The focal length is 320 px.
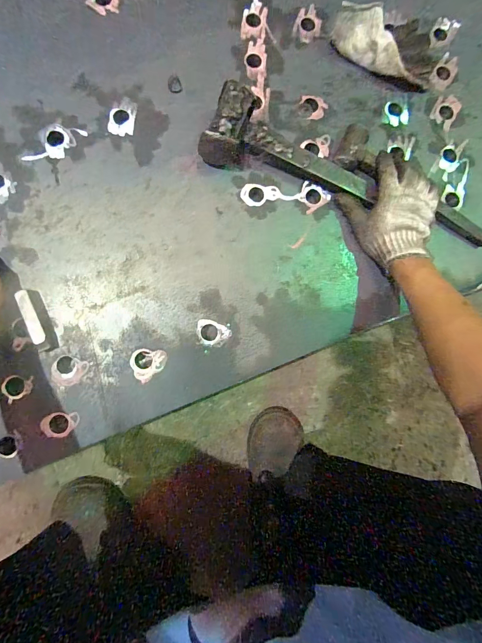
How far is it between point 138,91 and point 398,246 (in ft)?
1.456

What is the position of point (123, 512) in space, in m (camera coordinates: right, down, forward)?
(-0.197, 0.318, 0.559)

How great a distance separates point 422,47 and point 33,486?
0.999 metres

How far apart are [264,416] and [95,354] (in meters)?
0.306

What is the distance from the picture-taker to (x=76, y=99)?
0.446 meters

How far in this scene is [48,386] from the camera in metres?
0.442

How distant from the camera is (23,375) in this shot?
43.8cm

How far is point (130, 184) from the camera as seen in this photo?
1.495 ft

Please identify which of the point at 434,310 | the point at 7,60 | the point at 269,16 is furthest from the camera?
the point at 269,16

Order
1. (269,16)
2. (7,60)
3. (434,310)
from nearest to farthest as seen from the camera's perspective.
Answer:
1. (434,310)
2. (7,60)
3. (269,16)

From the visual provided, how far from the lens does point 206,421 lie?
61.2 centimetres

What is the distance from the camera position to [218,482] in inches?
23.57

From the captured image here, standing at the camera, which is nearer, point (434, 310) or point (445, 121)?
point (434, 310)

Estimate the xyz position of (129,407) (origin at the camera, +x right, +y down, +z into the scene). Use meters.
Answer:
(-0.155, 0.116, 0.450)

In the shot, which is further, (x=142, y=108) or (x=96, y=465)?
(x=96, y=465)

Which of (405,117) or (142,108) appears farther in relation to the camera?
(405,117)

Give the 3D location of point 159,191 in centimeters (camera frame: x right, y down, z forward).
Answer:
(-12.0, -19.2, 46.0)

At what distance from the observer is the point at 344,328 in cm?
49.0

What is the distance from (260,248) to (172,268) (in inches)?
5.26

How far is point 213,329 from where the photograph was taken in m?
0.470

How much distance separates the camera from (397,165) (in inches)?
17.98

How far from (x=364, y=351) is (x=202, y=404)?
33.2 cm

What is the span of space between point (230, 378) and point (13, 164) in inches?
17.09
